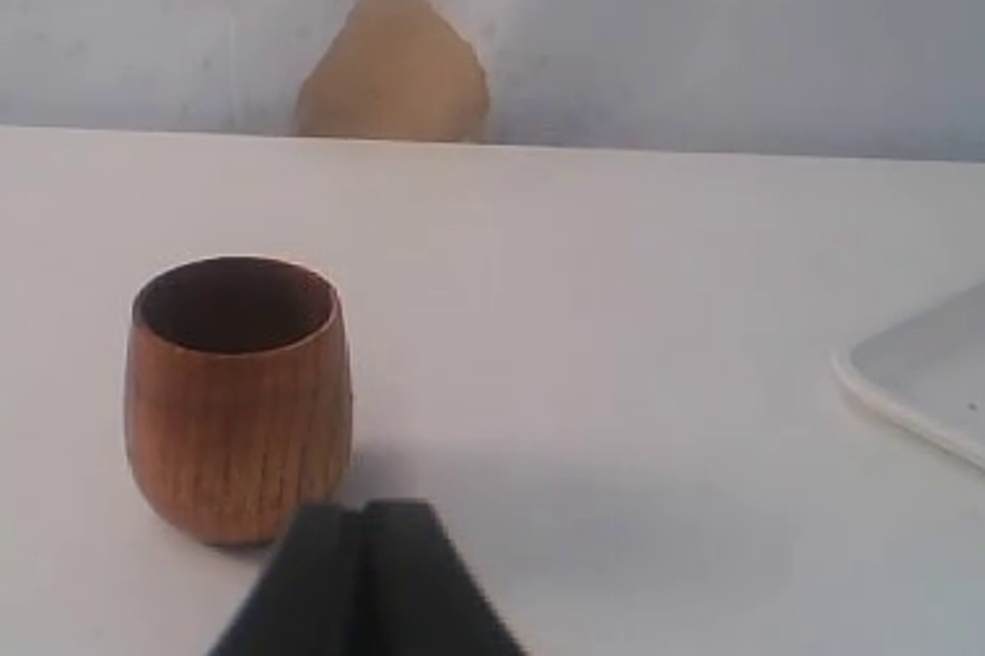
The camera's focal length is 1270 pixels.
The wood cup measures 7.1 cm across.
